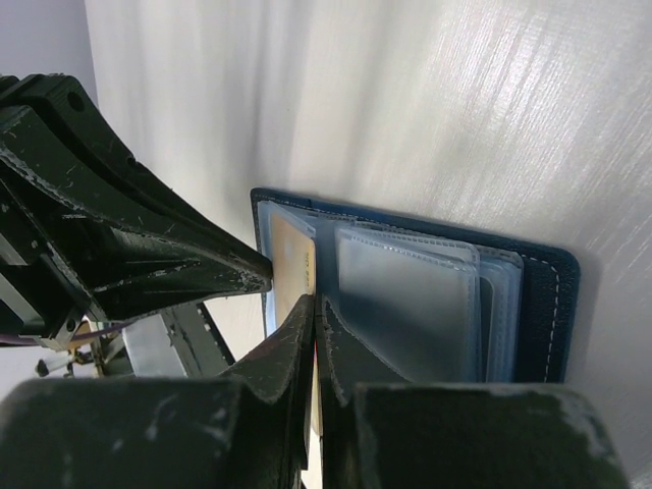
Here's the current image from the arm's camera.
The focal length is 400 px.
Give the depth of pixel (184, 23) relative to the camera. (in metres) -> 0.252 metres.
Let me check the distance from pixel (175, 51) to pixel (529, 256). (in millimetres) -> 274 millimetres.
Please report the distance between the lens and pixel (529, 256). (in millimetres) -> 96 millimetres.
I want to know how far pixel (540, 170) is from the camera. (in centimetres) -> 9.0 centimetres.
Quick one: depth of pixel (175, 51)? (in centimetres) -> 27.6 centimetres.
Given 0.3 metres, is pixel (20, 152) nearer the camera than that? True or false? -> True.
